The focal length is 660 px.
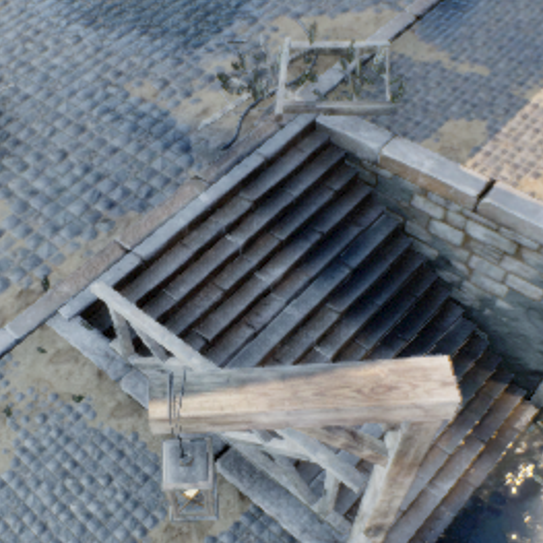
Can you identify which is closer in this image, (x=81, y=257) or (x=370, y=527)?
(x=370, y=527)

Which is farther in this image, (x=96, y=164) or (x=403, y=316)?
(x=403, y=316)

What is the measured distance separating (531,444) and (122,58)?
27.5 ft

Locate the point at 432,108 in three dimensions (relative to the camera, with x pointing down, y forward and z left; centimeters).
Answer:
(-212, 967, -206)

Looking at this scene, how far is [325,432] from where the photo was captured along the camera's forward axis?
11.9 ft

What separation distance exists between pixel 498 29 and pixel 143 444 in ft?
27.0

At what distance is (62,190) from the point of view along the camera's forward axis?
28.2ft

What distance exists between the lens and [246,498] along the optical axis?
595cm

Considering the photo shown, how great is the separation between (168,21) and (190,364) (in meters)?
7.46

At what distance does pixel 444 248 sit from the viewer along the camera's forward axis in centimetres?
951

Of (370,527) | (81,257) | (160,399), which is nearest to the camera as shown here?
(160,399)

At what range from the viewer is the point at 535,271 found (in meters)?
8.77

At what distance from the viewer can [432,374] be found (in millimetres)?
3379

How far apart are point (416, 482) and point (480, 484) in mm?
1014

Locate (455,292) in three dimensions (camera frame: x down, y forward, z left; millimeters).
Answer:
(357, 9878, -2494)

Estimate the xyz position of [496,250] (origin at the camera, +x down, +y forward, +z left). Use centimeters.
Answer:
(-19, 897, -273)

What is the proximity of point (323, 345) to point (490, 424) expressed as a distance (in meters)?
2.85

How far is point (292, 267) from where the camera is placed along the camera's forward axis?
8871 millimetres

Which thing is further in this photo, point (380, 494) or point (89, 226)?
point (89, 226)

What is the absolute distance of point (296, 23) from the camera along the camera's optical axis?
11.0m

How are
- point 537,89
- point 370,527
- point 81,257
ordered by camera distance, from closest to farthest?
point 370,527
point 81,257
point 537,89

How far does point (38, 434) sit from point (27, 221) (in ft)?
10.2

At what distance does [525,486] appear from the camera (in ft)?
31.5
